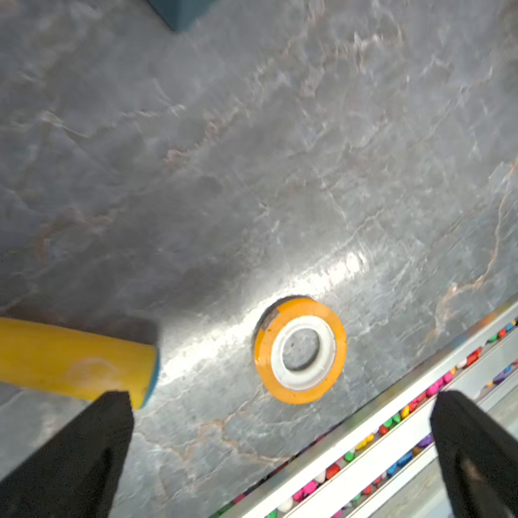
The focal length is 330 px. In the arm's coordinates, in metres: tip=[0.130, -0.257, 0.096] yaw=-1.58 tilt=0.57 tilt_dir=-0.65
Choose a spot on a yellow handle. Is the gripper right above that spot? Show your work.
Yellow handle: at (35, 356)
Going straight down, the gripper lands at: (219, 321)
Error right in the image ≈ -0.076 m
Error up in the image ≈ 0.001 m
Image right, in the arm's axes = (cos(yaw), sin(yaw)) = (cos(-1.58), sin(-1.58)) = (-0.009, -1.000)
Image up, in the arm's axes = (-sin(yaw), cos(yaw)) = (1.000, -0.009)
Move = error right * image right + error up * image up = -0.076 * (-0.009, -1.000) + 0.001 * (1.000, -0.009) = (0.002, 0.076) m
Target = tip + move = (0.130, -0.257) + (0.002, 0.076) = (0.132, -0.181) m
Distance to move = sqrt(0.002^2 + 0.076^2) = 0.076 m
Lined up (within 0.02 m)? 0.076 >= 0.02, so no
